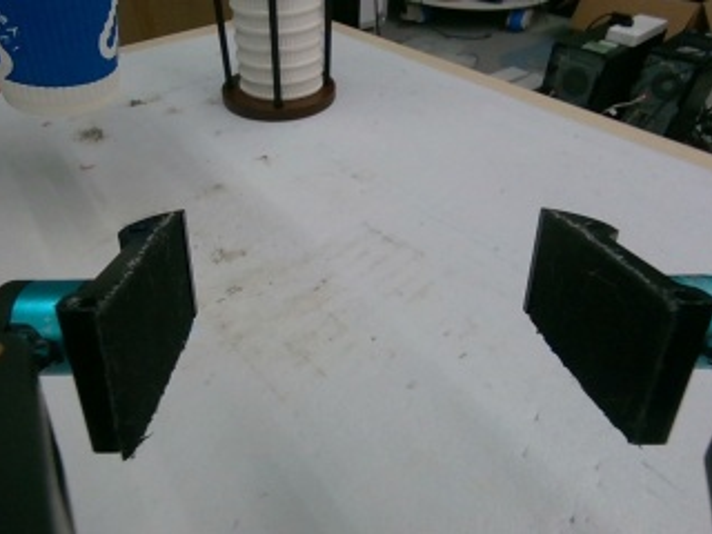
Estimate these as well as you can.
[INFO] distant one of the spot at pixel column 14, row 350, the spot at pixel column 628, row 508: the spot at pixel column 628, row 508
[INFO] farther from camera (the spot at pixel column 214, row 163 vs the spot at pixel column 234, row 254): the spot at pixel column 214, row 163
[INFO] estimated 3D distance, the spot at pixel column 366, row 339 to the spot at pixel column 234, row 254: 100 mm
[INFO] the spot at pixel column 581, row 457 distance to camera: 206 mm
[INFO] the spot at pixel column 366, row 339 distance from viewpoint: 246 mm
